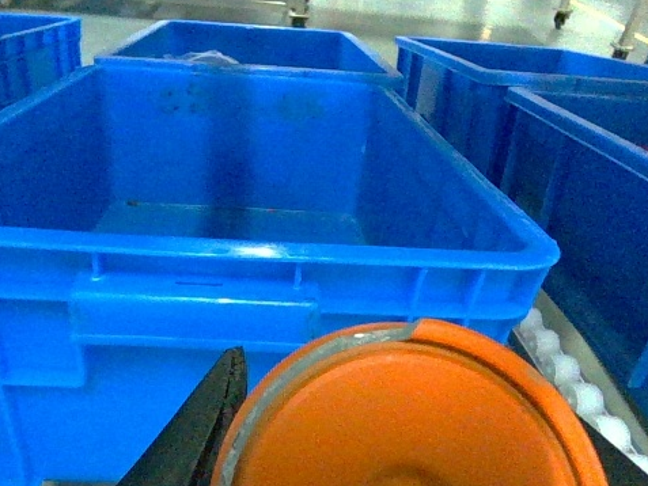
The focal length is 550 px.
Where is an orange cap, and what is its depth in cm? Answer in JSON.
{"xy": [402, 455], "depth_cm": 6.2}
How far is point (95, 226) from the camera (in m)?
0.583
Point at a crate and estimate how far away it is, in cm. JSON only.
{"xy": [61, 262], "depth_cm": 22.2}
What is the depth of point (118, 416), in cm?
27.0
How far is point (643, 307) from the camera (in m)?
0.407
